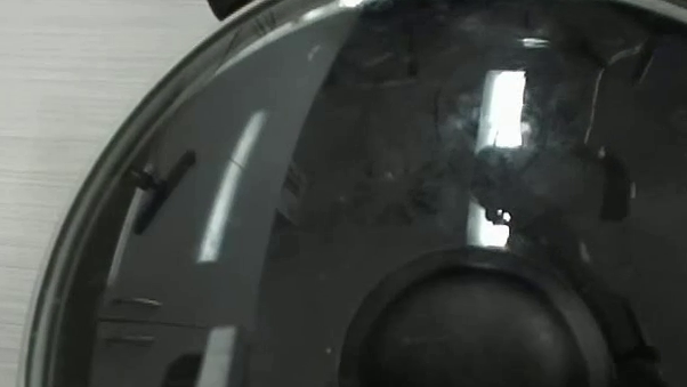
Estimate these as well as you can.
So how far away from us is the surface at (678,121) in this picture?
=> Approximately 20 centimeters.
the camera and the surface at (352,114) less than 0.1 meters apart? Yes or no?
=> no
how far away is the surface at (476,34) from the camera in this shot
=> Approximately 22 centimeters.
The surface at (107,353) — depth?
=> The camera is 23 centimeters from the surface at (107,353).
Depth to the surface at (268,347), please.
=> Somewhere near 20 centimeters.
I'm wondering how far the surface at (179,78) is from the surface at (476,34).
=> Approximately 9 centimeters.
